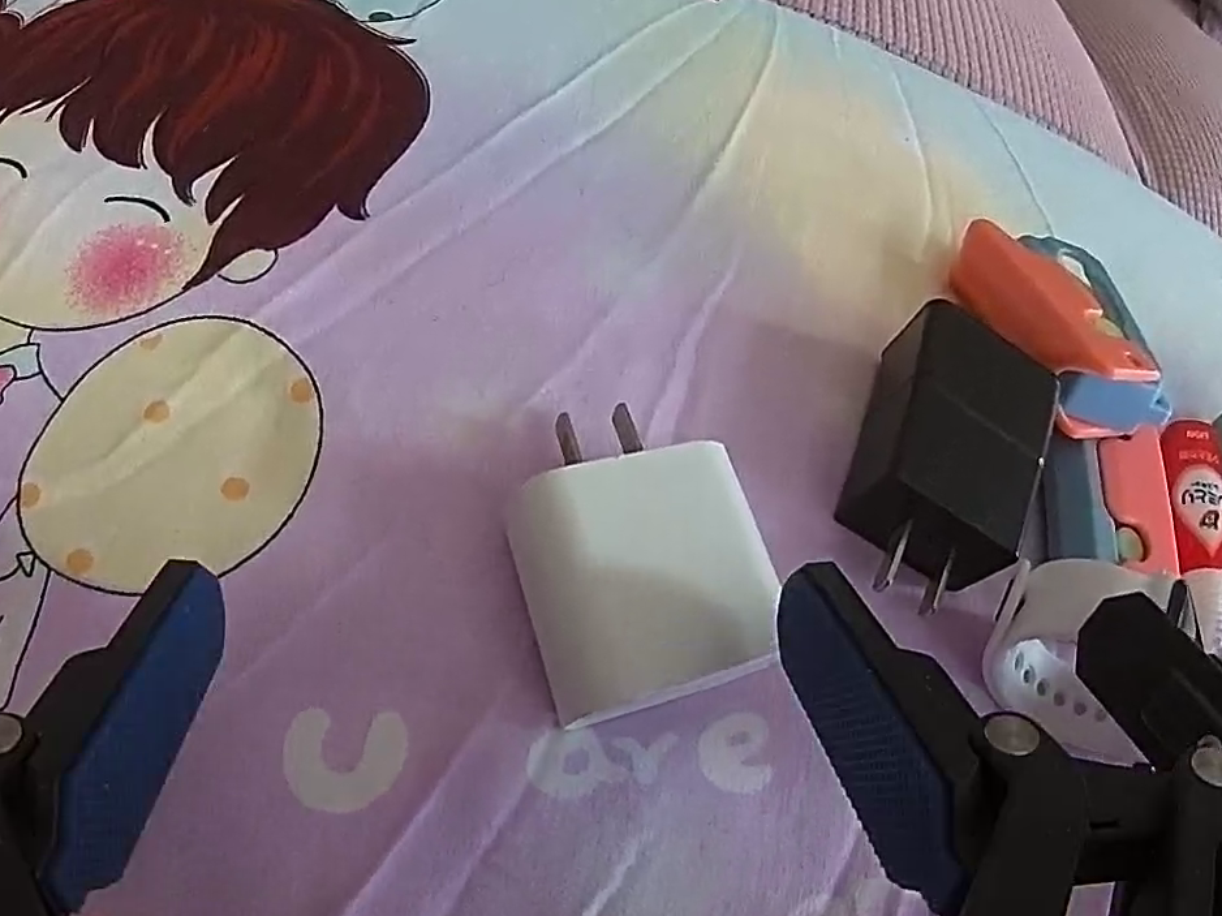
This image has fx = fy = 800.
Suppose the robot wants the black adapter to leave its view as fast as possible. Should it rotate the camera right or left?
Left.

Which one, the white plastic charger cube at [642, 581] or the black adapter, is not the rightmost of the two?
The white plastic charger cube.

